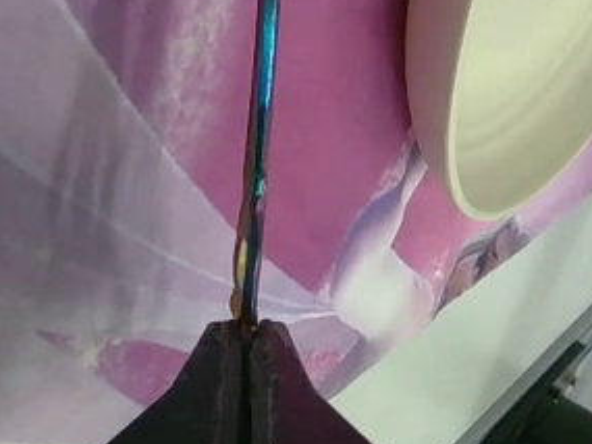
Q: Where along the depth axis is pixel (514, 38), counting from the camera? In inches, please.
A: 9.9 inches
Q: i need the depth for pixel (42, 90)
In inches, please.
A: 4.5 inches
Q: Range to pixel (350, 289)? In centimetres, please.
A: 24.3 centimetres
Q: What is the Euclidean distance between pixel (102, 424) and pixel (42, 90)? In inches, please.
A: 3.2 inches
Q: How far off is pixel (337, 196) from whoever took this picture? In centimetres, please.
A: 20.9 centimetres
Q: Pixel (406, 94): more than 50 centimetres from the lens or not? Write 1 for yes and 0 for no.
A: 0
